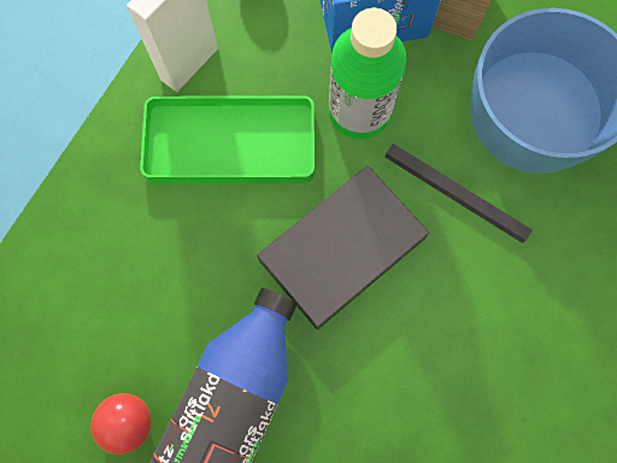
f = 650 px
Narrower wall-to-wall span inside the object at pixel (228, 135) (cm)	6.8cm
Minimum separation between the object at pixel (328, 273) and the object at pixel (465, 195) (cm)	2.3cm
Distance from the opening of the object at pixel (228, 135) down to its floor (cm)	1.4cm
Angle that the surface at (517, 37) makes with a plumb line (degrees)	8°
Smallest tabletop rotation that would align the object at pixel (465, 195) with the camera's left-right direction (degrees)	34°
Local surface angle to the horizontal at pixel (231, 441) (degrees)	30°
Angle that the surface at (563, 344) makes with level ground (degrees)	0°
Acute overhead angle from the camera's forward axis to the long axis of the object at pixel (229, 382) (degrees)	25°
